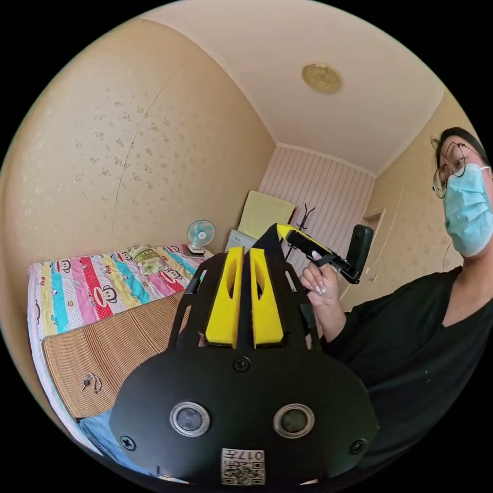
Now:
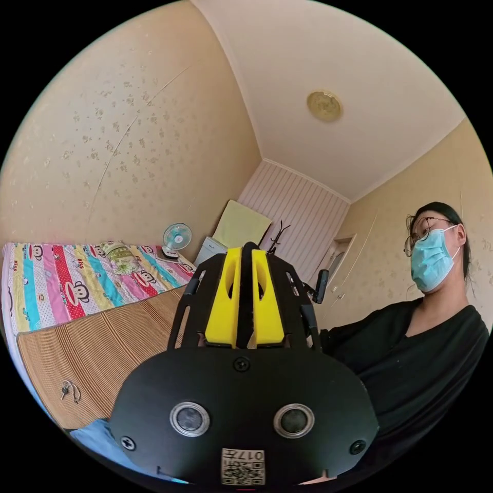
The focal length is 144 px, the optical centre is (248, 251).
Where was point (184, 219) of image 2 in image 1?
[206, 216]
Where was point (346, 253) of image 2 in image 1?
[377, 230]
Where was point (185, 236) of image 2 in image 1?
[208, 232]
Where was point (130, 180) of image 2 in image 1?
[145, 187]
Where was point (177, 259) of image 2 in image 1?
[203, 254]
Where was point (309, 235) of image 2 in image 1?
[337, 216]
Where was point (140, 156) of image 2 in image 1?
[150, 163]
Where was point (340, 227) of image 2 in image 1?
[368, 204]
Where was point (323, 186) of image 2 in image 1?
[344, 162]
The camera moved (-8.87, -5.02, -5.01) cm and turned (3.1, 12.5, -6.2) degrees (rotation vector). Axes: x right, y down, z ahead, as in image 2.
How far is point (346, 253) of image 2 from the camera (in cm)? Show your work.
In image 1: (377, 230)
Lens distortion: too large to triangulate
Depth ≈ 226.0 cm
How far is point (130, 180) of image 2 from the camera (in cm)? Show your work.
In image 1: (145, 187)
Lens distortion: too large to triangulate
Depth ≈ 116.2 cm
